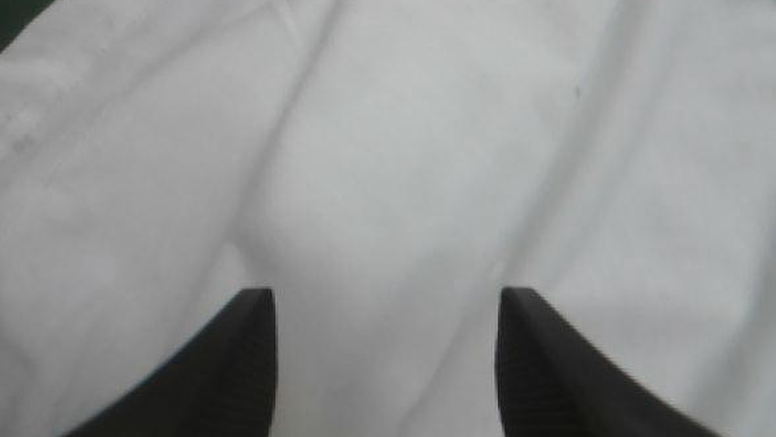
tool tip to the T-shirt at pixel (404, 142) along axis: 6 cm.
